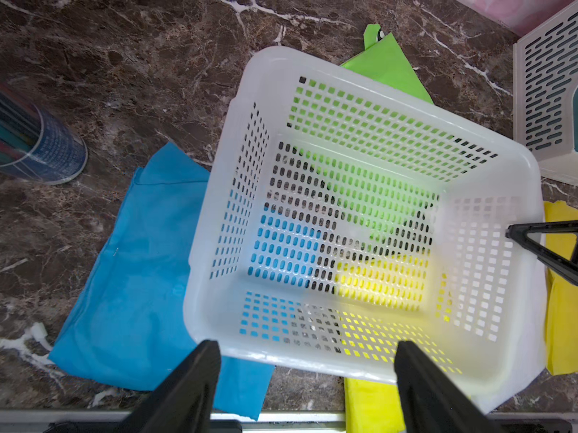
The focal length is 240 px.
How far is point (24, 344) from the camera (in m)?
0.253
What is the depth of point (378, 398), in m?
0.338
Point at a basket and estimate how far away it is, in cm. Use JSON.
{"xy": [366, 196], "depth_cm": 34.7}
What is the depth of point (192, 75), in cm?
32.8
